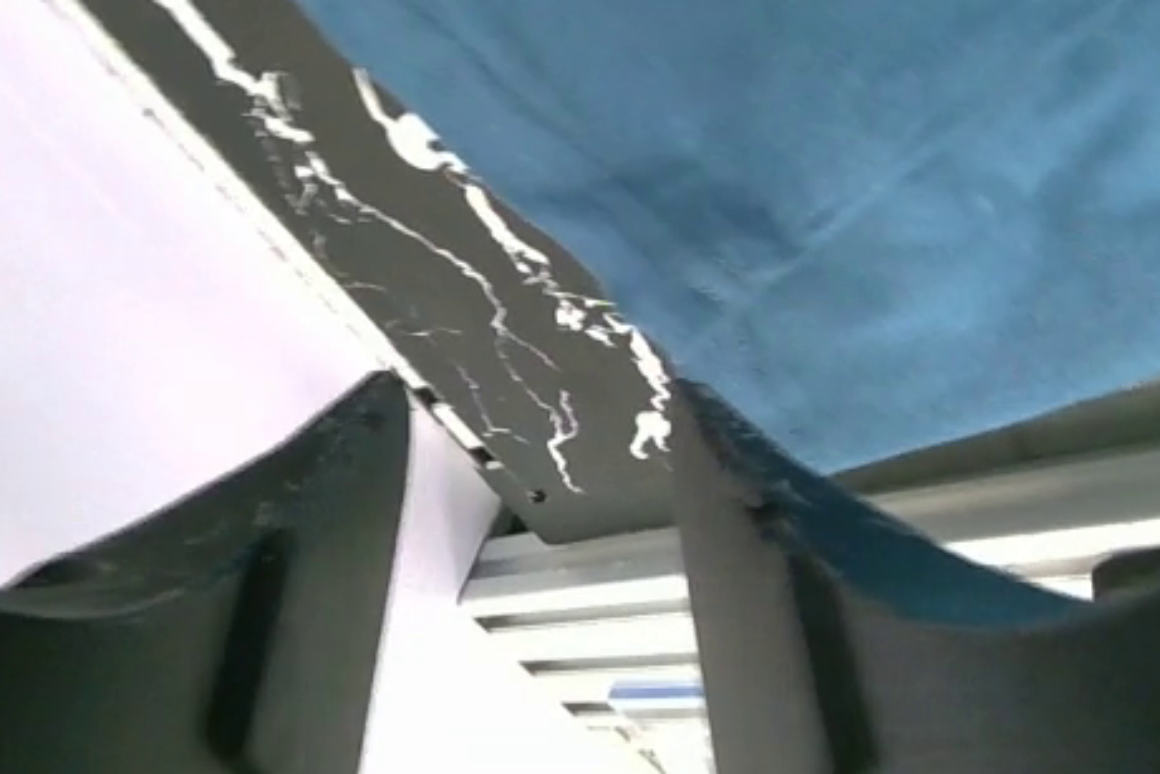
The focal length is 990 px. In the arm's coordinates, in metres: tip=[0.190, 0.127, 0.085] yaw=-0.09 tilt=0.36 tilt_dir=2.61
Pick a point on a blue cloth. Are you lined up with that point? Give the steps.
Blue cloth: at (886, 1)
Spot straight below the gripper: (660, 140)
Gap right in the picture ~ 0.037 m
Gap up in the picture ~ 0.036 m
Picture right, in the arm's axes = (cos(yaw), sin(yaw)) = (cos(-0.09), sin(-0.09)) = (0.996, -0.090)
Picture up, in the arm's axes = (-sin(yaw), cos(yaw)) = (0.090, 0.996)
Move = gap right * picture right + gap up * picture up = 0.037 * (0.996, -0.090) + 0.036 * (0.090, 0.996) = (0.040, 0.033) m
Goal = tip + move = (0.190, 0.127) + (0.040, 0.033) = (0.230, 0.160) m
Distance to move = sqrt(0.040**2 + 0.033**2) = 0.052 m
Lined up (within 0.02 m)? 0.052 >= 0.02, so no
